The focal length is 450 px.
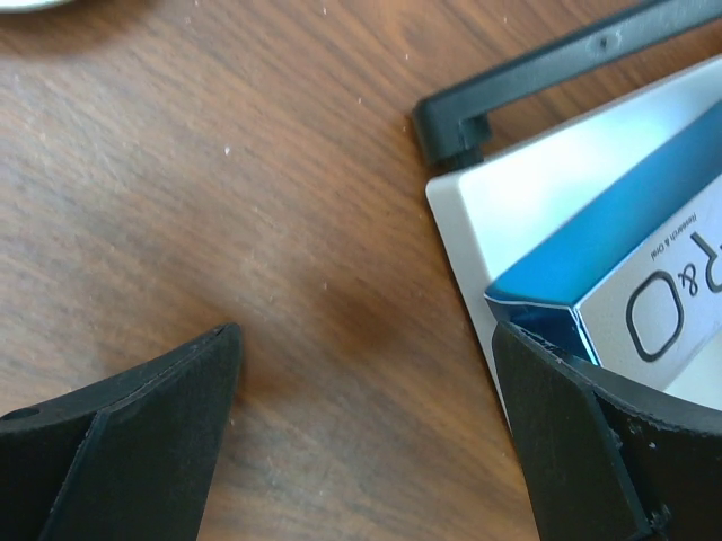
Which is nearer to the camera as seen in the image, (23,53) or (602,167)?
(23,53)

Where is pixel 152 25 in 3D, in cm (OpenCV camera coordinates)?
(-6.8, -7.9, 13.8)

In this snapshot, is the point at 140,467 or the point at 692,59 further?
the point at 692,59

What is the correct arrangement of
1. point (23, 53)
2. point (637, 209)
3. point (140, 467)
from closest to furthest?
point (140, 467) → point (23, 53) → point (637, 209)

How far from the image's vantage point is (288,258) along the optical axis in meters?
0.159

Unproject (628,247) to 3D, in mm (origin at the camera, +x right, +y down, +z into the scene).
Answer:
(79, -9, 134)

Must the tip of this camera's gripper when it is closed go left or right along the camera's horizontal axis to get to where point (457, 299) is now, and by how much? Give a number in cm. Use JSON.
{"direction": "right", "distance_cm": 3.8}

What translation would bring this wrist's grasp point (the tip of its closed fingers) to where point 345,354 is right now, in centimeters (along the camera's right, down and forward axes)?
(-0.8, 1.1, 2.0)

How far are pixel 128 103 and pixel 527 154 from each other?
0.135m

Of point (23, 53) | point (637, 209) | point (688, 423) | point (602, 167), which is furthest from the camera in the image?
point (602, 167)

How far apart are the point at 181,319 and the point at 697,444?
0.139m

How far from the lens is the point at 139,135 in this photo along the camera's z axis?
139mm

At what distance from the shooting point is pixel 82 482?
2.70 inches

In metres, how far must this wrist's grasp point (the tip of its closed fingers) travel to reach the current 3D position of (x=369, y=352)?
0.026

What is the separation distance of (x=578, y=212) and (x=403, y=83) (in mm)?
83

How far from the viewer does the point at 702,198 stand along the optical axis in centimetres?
14.3

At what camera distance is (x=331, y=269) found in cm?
16.5

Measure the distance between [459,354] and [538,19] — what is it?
0.149 metres

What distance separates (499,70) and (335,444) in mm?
145

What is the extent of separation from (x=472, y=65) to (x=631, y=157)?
2.96 inches

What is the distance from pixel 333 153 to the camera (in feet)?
0.532

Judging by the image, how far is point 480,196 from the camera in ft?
0.502

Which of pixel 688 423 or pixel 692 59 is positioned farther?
pixel 692 59

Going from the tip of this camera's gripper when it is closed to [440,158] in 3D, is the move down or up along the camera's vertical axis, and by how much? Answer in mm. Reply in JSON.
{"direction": "up", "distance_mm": 60}

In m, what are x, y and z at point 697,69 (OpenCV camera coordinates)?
(0.144, -0.092, 0.193)

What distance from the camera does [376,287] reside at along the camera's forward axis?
0.172 m

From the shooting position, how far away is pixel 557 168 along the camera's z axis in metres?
0.166
